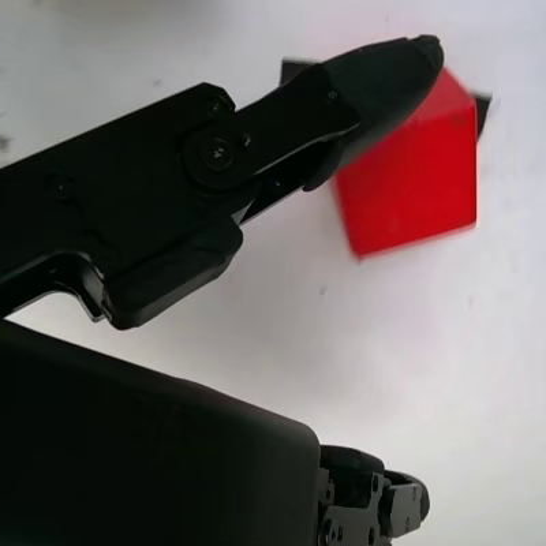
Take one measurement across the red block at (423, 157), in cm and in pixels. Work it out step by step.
Physical size ≈ 4.5 cm
Endpoints: (338, 182), (476, 142)
Size in pixels = √((476 - 338)² + (182 - 142)²) = 144 px
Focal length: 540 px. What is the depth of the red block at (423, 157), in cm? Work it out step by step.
Distance = focal length · physical size / size in pixels = 540 · 4.5 / 144 = 16.9 cm
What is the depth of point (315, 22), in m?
0.18
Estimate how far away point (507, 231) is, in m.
0.26
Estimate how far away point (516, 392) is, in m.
0.35
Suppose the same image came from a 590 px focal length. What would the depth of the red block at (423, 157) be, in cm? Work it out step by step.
Distance = focal length · physical size / size in pixels = 590 · 4.5 / 144 = 18.4 cm
